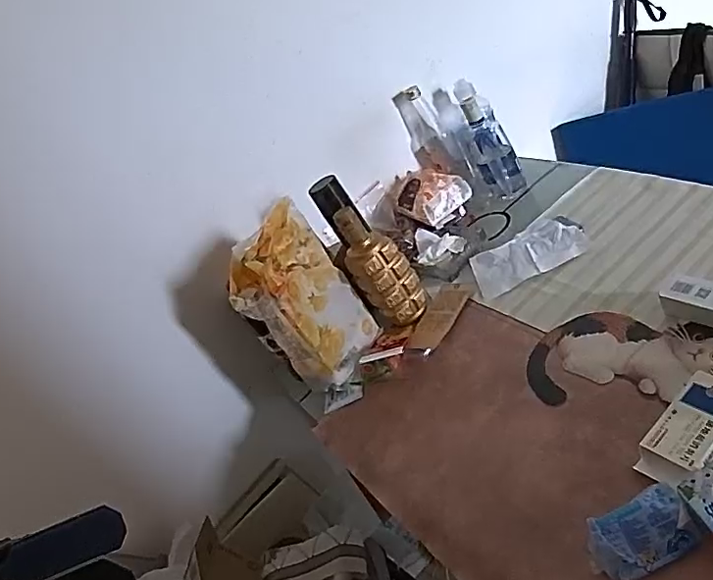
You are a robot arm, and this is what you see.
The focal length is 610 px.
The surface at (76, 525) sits twenty-two centimetres from the camera.
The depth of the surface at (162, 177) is ninety-two centimetres.
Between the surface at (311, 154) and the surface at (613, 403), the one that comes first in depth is the surface at (613, 403).
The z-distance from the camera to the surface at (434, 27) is one hundred four centimetres.
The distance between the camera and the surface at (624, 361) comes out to sixty-five centimetres.
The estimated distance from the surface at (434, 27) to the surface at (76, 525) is one hundred three centimetres.
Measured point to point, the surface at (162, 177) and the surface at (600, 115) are eighty-five centimetres apart.
